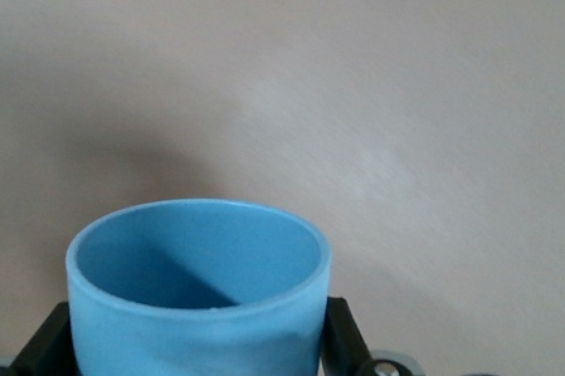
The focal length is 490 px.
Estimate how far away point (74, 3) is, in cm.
27.7
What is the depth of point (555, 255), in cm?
27.8
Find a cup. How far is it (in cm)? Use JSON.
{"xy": [199, 294], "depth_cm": 18.5}
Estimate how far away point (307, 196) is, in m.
0.28
